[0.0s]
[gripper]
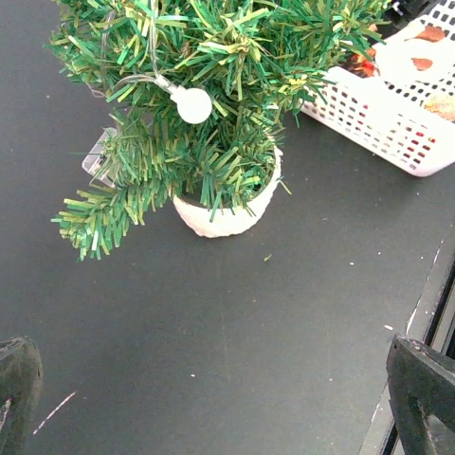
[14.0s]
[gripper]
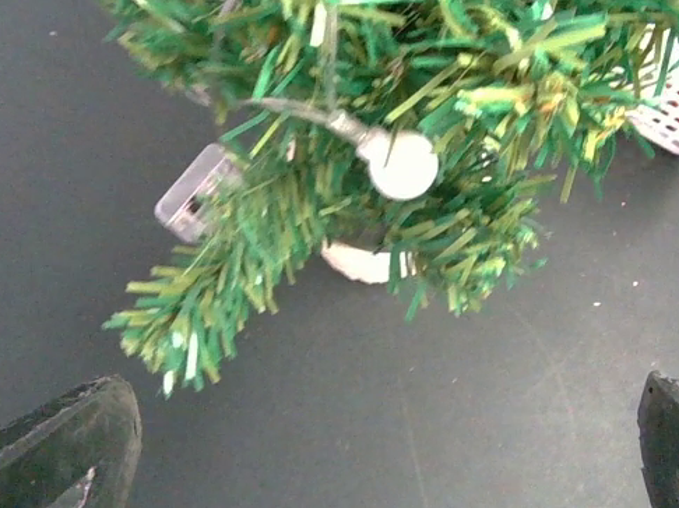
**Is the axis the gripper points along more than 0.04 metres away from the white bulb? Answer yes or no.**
no

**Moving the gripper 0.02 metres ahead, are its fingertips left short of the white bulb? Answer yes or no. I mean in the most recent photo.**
yes

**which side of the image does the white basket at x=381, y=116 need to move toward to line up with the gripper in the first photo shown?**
left

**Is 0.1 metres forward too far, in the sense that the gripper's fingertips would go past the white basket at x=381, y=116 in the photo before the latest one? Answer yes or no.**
no

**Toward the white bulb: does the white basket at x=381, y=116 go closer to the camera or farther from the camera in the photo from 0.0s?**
closer

